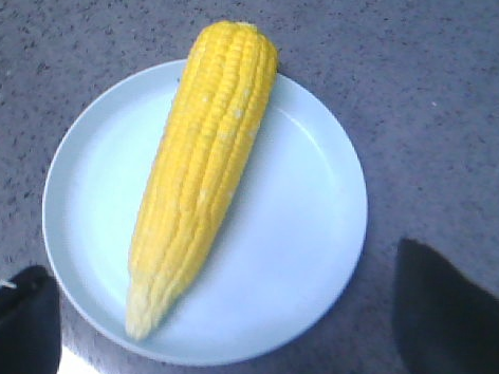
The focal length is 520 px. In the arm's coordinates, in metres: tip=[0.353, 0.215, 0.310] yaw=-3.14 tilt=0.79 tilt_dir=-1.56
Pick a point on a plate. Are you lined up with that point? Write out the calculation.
Plate: at (280, 264)
Where the gripper would land if lowered straight down: (235, 355)
Error right in the image ≈ 0.027 m
Error up in the image ≈ 0.049 m
Image right, in the arm's axes = (cos(yaw), sin(yaw)) = (cos(-3.14), sin(-3.14)) = (-1.000, -0.002)
Image up, in the arm's axes = (-sin(yaw), cos(yaw)) = (0.002, -1.000)
Move = error right * image right + error up * image up = 0.027 * (-1.000, -0.002) + 0.049 * (0.002, -1.000) = (-0.027, -0.049) m
New position = tip + move = (0.353, 0.215) + (-0.027, -0.049) = (0.326, 0.166) m
Distance to move = sqrt((-0.027)^2 + (-0.049)^2) = 0.056 m
Lined up (within 0.02 m)? 0.056 >= 0.02, so no
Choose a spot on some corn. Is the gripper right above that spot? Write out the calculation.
Corn: at (221, 97)
Where the gripper would land if lowered straight down: (235, 355)
Error right in the image ≈ -0.004 m
Error up in the image ≈ 0.123 m
Image right, in the arm's axes = (cos(yaw), sin(yaw)) = (cos(-3.14), sin(-3.14)) = (-1.000, -0.002)
Image up, in the arm's axes = (-sin(yaw), cos(yaw)) = (0.002, -1.000)
Move = error right * image right + error up * image up = -0.004 * (-1.000, -0.002) + 0.123 * (0.002, -1.000) = (0.004, -0.123) m
New position = tip + move = (0.353, 0.215) + (0.004, -0.123) = (0.357, 0.092) m
Distance to move = sqrt(0.004^2 + (-0.123)^2) = 0.123 m
Lined up (within 0.02 m)? 0.123 >= 0.02, so no
